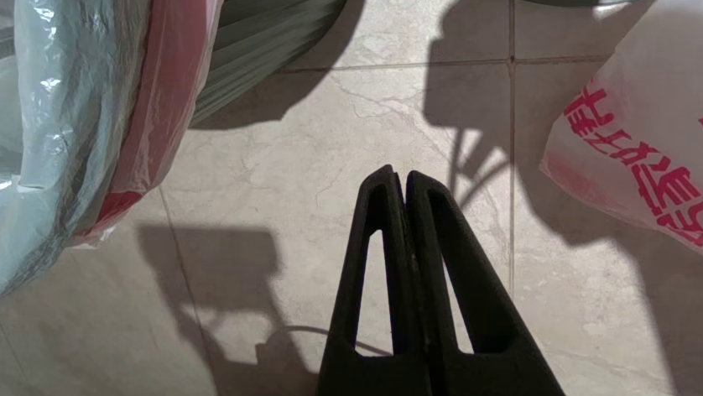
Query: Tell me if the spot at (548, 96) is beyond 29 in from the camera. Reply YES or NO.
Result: NO
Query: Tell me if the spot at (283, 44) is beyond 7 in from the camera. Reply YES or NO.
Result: YES
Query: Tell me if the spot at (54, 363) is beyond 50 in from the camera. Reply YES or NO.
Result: NO
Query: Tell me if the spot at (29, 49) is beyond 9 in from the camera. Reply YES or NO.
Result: NO
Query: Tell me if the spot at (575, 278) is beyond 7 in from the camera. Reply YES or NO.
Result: YES
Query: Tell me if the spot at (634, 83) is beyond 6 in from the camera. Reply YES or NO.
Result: YES
